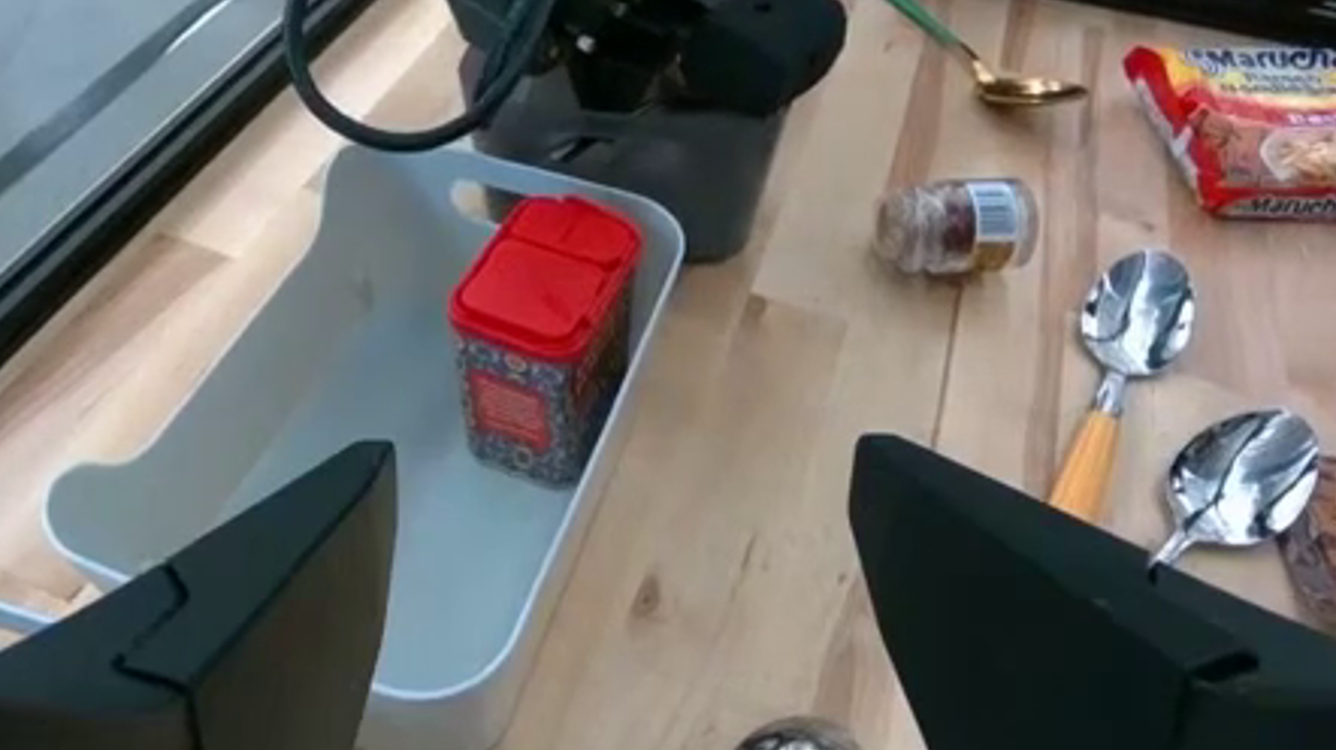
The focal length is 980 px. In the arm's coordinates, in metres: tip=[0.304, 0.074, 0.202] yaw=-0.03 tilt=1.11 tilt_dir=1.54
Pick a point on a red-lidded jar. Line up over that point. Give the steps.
Red-lidded jar: at (539, 337)
Going straight down, the gripper lands: below the image
Offset right in the image ≈ -0.011 m
Offset up in the image ≈ 0.140 m
Image right, in the arm's axes = (cos(yaw), sin(yaw)) = (cos(-0.03), sin(-0.03)) = (1.000, -0.030)
Image up, in the arm's axes = (-sin(yaw), cos(yaw)) = (0.030, 1.000)
Move = offset right × image right + offset up × image up = -0.011 × (1.000, -0.030) + 0.140 × (0.030, 1.000) = (-0.007, 0.140) m
Target = tip + move = (0.304, 0.074) + (-0.007, 0.140) = (0.297, 0.214) m
Length of the move = √((-0.007)² + 0.140²) = 0.140 m
Already lined up (within 0.02 m)? 0.140 ≥ 0.02, so no
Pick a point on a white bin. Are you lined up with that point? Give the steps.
White bin: at (476, 479)
Going straight down, the gripper lands: below the image
Offset right in the image ≈ -0.035 m
Offset up in the image ≈ 0.142 m
Image right, in the arm's axes = (cos(yaw), sin(yaw)) = (cos(-0.03), sin(-0.03)) = (1.000, -0.030)
Image up, in the arm's axes = (-sin(yaw), cos(yaw)) = (0.030, 1.000)
Move = offset right × image right + offset up × image up = -0.035 × (1.000, -0.030) + 0.142 × (0.030, 1.000) = (-0.031, 0.143) m
Target = tip + move = (0.304, 0.074) + (-0.031, 0.143) = (0.273, 0.217) m
Length of the move = √((-0.031)² + 0.143²) = 0.146 m
Lined up (within 0.02 m)? 0.146 ≥ 0.02, so no
